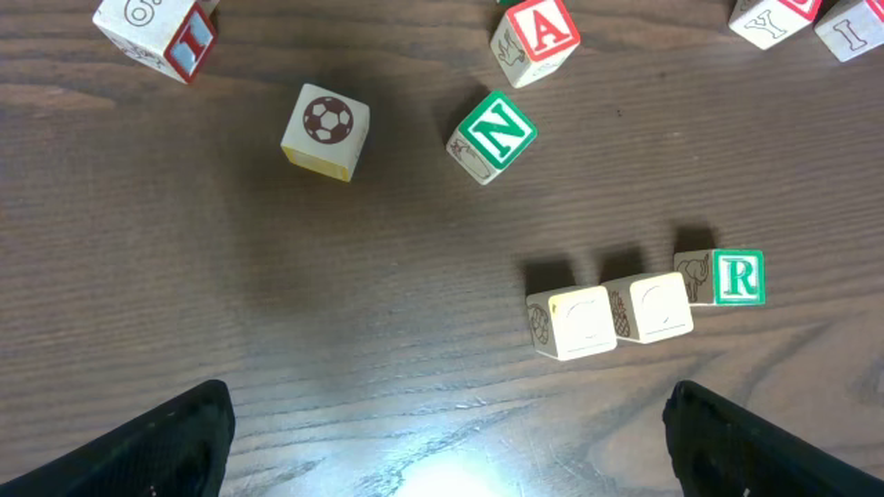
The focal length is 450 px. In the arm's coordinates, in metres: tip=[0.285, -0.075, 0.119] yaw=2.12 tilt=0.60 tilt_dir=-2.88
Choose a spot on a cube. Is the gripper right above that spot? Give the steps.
Cube: at (535, 40)
Spot straight below the gripper: (393, 348)
Error right in the image ~ 0.062 m
Error up in the image ~ 0.147 m
Image right, in the arm's axes = (cos(yaw), sin(yaw)) = (cos(2.12), sin(2.12)) = (-0.522, 0.853)
Image up, in the arm's axes = (-sin(yaw), cos(yaw)) = (-0.853, -0.522)
Move = error right * image right + error up * image up = 0.062 * (-0.522, 0.853) + 0.147 * (-0.853, -0.522) = (-0.158, -0.024) m
Goal = tip + move = (0.285, -0.075) + (-0.158, -0.024) = (0.127, -0.099) m
Length of the move = sqrt((-0.158)**2 + (-0.024)**2) = 0.160 m
Lined up (within 0.02 m)? 0.160 >= 0.02, so no
